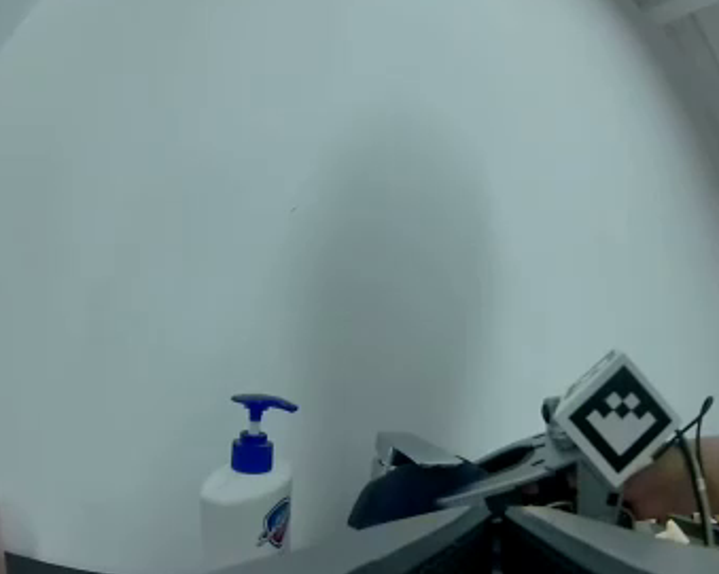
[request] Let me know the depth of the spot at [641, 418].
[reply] 0.130 metres
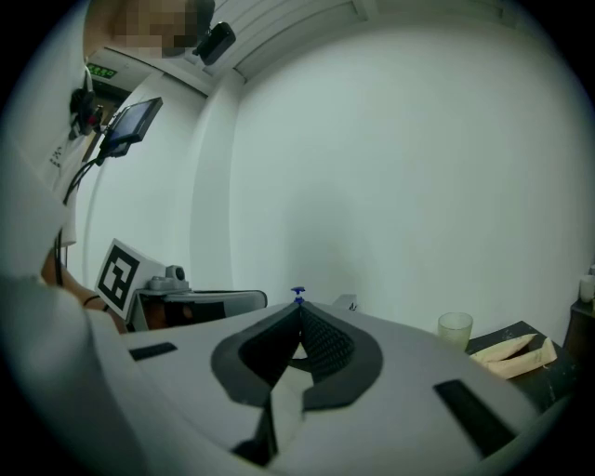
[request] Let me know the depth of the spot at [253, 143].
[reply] 0.666 metres
